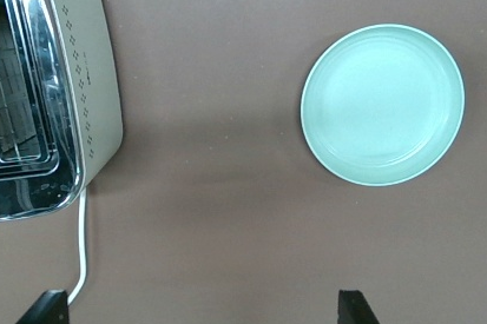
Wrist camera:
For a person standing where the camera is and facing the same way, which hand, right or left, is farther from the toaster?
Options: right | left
right
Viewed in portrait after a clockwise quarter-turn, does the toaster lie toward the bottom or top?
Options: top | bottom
top
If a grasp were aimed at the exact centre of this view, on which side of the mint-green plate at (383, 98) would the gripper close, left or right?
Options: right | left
left
